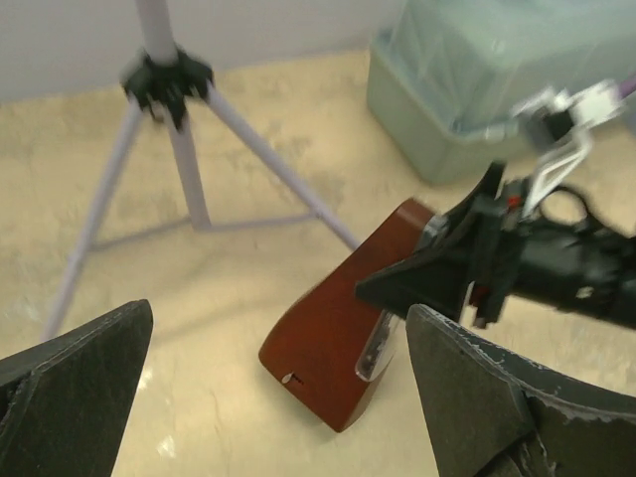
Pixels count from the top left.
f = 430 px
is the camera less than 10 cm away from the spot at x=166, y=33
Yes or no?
no
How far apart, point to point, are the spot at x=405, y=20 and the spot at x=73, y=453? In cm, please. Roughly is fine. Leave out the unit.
54
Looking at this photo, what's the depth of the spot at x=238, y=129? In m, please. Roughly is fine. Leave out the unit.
0.33
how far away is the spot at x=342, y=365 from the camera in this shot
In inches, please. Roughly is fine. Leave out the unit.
14
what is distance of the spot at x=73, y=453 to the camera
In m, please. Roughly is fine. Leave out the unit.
0.09
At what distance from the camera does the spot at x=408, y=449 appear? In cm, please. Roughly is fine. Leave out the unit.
42
